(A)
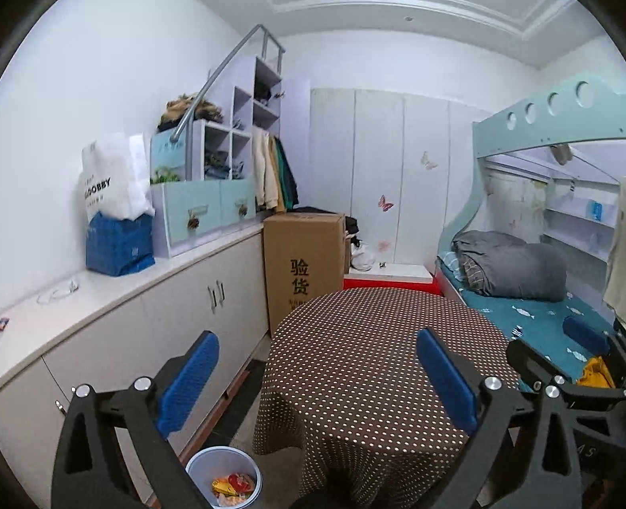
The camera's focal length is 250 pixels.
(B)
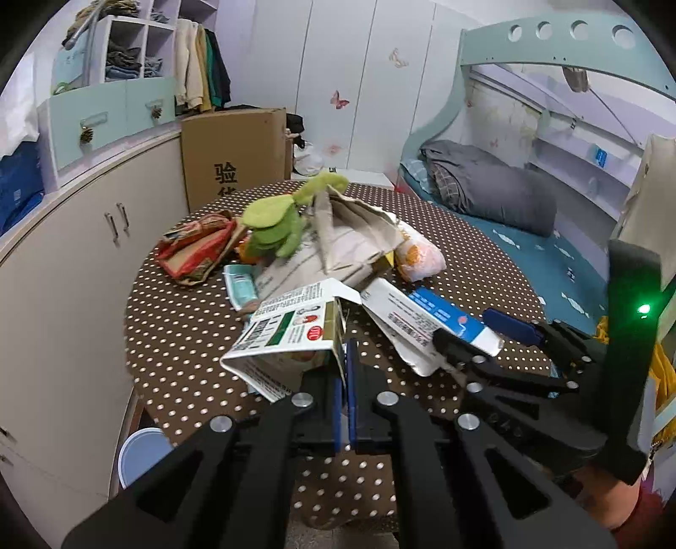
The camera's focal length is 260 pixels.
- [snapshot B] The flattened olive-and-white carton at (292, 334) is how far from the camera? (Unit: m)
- 0.11m
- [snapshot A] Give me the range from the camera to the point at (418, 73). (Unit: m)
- 1.54m
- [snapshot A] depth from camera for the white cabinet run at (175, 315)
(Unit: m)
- 0.75m
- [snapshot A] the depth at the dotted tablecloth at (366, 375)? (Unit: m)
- 0.39m
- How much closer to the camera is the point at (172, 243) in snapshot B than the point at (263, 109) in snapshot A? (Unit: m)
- 1.33m
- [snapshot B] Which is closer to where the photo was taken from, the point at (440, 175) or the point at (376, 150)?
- The point at (440, 175)
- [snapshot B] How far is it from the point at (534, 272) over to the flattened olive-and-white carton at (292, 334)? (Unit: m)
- 1.21m
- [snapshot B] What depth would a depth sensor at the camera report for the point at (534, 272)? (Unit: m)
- 0.92m
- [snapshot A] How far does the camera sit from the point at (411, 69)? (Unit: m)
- 1.55m
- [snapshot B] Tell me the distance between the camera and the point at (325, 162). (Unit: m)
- 1.70m
